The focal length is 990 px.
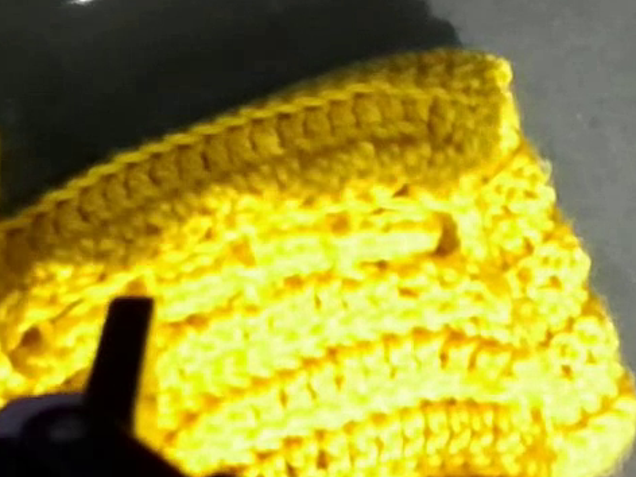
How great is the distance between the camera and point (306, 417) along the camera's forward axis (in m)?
0.238

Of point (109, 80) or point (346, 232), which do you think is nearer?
point (346, 232)

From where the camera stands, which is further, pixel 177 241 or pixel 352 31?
pixel 352 31

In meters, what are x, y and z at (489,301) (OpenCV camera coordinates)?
(0.043, 0.016, 0.251)

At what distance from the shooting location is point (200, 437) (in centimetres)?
23.1

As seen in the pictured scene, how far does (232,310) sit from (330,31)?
0.293ft

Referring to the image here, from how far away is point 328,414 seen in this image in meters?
0.239

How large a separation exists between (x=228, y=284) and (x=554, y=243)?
0.087m

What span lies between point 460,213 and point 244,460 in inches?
3.17

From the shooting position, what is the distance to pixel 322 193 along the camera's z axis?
24.2cm

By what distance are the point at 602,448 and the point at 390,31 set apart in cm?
12.5

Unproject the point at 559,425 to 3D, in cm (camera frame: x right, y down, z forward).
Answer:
(6.1, 4.7, 25.5)

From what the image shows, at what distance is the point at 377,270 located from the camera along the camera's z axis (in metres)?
0.247

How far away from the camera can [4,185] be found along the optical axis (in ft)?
0.871

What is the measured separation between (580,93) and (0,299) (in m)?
0.174

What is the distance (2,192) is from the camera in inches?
10.45

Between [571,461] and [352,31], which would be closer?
[571,461]

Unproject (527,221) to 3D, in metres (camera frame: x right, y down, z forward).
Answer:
(0.054, -0.004, 0.260)

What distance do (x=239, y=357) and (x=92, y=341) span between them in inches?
1.38

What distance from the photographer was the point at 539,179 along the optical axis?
0.265 meters

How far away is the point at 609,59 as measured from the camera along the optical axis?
294 millimetres
